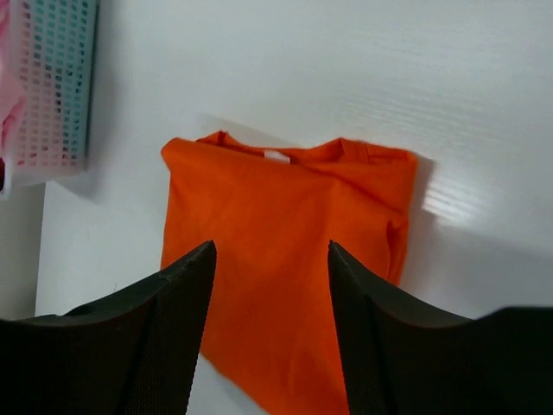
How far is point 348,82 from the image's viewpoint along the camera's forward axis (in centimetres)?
23.2

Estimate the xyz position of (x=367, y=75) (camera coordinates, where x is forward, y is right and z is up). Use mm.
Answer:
(223, 55, 86)

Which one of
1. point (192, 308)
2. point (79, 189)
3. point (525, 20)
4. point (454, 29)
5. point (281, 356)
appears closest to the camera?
point (192, 308)

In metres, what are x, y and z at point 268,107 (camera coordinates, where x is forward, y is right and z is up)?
(0.279, -0.013, 0.080)

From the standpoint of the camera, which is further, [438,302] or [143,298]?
[438,302]

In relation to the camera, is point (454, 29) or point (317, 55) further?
point (317, 55)

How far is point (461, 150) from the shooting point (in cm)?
18.9

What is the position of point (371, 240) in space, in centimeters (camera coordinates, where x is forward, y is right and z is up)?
(19.3, 5.0, -2.0)

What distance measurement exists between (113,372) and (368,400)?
0.185 ft

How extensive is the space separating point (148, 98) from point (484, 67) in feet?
1.144

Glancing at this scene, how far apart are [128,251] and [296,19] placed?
0.343m

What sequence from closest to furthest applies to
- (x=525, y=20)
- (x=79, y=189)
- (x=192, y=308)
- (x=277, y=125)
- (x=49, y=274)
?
(x=192, y=308), (x=525, y=20), (x=277, y=125), (x=79, y=189), (x=49, y=274)

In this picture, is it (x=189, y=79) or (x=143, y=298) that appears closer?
(x=143, y=298)

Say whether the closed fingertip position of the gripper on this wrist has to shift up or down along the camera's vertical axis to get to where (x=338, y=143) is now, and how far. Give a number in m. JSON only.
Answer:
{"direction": "up", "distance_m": 0.060}

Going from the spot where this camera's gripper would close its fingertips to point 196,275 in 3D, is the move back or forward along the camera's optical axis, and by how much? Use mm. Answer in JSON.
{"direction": "back", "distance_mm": 32}

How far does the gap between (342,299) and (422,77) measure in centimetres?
15.3

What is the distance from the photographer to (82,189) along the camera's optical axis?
52.9 cm

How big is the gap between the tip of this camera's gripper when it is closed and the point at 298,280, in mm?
75

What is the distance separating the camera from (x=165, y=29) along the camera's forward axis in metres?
0.371

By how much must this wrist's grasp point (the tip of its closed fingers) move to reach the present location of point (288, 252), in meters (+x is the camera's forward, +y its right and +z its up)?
(0.074, 0.008, -0.012)

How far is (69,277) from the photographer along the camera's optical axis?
57.7 cm

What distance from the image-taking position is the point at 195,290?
0.116m

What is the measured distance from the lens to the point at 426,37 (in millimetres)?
199

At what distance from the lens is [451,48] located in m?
0.191

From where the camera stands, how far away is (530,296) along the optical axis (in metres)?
0.171

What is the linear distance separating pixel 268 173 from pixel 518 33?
162mm

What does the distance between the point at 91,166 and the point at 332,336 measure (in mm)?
458
